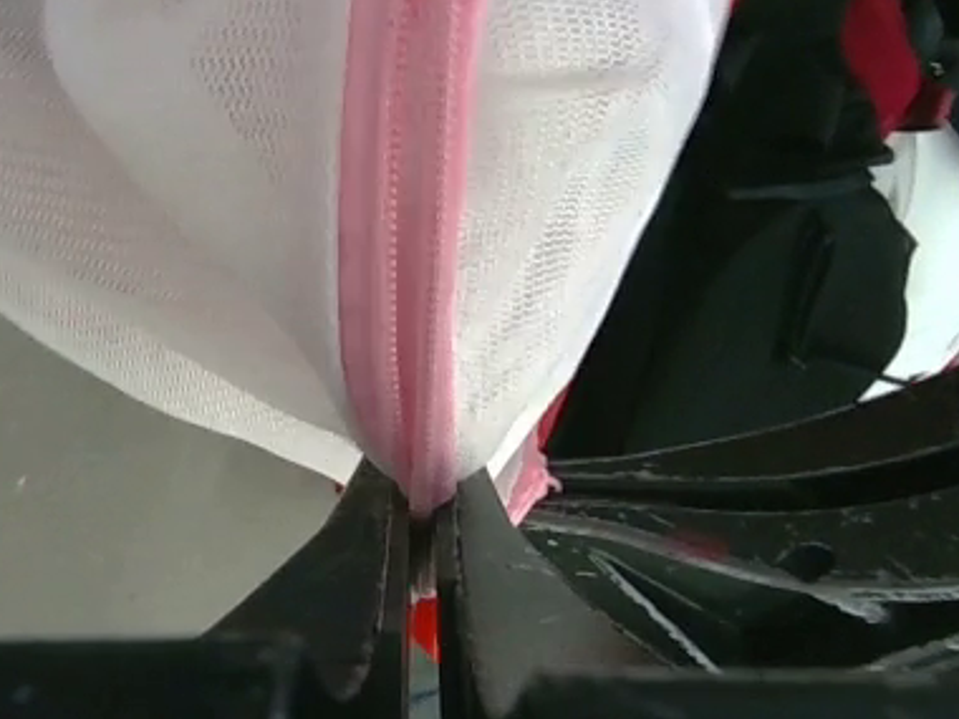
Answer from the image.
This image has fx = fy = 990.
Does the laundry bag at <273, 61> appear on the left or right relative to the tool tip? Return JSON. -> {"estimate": "left"}
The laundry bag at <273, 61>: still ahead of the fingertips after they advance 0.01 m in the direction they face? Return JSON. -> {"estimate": true}
